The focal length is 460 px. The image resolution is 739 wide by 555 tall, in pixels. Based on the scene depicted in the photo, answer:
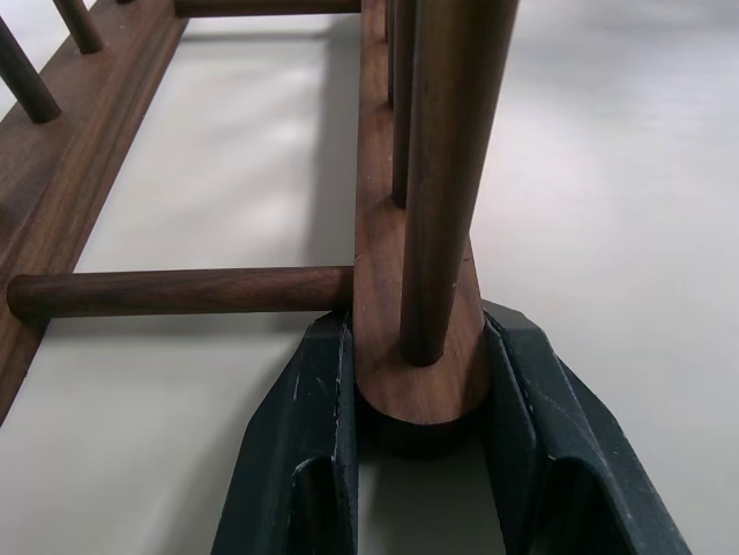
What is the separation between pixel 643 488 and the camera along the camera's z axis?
0.186ft

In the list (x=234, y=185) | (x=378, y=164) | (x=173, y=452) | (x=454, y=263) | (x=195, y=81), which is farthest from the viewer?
(x=195, y=81)

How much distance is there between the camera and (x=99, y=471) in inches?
3.35

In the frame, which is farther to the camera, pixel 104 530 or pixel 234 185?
pixel 234 185

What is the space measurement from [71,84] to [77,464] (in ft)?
0.377

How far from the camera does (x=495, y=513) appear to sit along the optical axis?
0.080 m

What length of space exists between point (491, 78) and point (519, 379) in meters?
0.043

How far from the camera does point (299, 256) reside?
119mm

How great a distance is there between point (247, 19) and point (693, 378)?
0.216 metres

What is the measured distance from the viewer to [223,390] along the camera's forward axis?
0.312 ft

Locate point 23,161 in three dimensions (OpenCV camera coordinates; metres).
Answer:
(-0.091, -0.031, 0.117)

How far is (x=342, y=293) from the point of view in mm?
95

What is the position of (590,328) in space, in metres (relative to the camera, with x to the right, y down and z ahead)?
(0.049, 0.011, 0.101)

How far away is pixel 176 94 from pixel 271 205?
78mm

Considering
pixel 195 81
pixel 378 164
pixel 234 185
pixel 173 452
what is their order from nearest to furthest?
pixel 173 452 → pixel 378 164 → pixel 234 185 → pixel 195 81

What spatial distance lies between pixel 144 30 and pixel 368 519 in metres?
0.175

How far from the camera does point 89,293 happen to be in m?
0.097

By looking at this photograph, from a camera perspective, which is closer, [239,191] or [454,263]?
[454,263]

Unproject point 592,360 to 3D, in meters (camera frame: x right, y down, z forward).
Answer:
(0.047, 0.017, 0.096)

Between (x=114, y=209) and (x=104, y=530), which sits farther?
(x=114, y=209)

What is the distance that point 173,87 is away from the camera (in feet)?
0.569

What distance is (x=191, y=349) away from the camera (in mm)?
101

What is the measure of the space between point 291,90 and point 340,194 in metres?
0.061
